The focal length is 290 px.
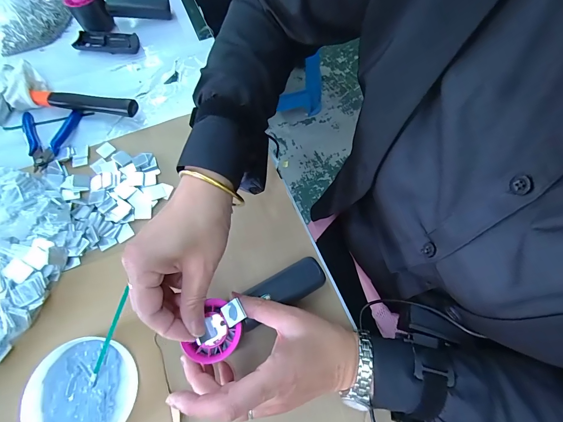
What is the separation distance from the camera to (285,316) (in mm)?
275

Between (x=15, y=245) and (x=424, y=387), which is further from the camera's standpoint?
(x=15, y=245)

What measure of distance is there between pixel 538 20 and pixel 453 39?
37mm

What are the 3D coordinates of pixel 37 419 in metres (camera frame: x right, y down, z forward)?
(-0.235, 0.200, 0.283)

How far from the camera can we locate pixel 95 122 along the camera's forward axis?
44.0 cm

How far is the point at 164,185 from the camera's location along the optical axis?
15.59 inches

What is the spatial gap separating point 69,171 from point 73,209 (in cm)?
6.0

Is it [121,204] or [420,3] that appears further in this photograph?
[121,204]

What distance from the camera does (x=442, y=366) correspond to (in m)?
0.26

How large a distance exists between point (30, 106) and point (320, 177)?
97.0cm

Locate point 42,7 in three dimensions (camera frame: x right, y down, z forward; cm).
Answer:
(-41.2, -35.1, 50.9)

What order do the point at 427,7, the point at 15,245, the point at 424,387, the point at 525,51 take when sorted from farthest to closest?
the point at 15,245, the point at 424,387, the point at 427,7, the point at 525,51

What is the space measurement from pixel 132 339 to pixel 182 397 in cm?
12.6

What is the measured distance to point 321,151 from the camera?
1300 millimetres

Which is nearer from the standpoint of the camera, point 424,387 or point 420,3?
point 420,3

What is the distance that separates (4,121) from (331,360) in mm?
551

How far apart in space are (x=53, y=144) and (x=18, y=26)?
26.2 centimetres

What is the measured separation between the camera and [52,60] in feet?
1.60

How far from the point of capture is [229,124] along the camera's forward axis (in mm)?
259

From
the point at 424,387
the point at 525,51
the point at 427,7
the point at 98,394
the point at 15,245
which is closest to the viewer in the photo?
the point at 525,51

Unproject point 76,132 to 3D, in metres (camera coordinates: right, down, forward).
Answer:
(-0.298, -0.114, 0.429)

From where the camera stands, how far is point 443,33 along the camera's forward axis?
17.2 centimetres

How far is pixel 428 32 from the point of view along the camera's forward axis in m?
0.18
